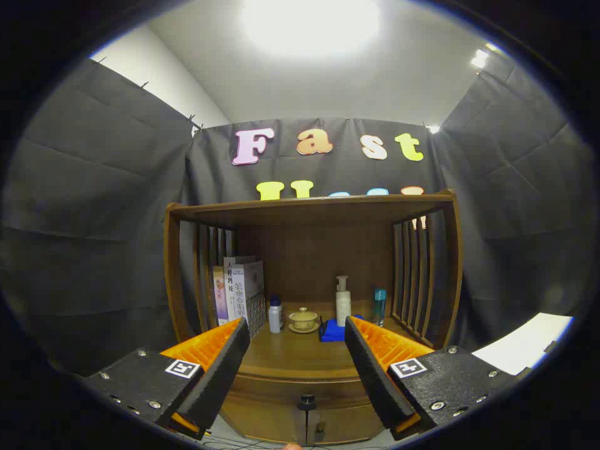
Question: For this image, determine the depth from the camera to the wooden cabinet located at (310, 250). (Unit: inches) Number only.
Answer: 25.4

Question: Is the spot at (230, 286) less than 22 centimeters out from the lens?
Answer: Nope.

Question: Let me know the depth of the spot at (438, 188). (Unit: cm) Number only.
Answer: 117.5

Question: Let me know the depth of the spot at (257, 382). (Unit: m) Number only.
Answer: 0.276

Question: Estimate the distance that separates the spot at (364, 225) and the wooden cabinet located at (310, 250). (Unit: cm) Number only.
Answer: 19.9

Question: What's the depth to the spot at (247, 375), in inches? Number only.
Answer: 11.5

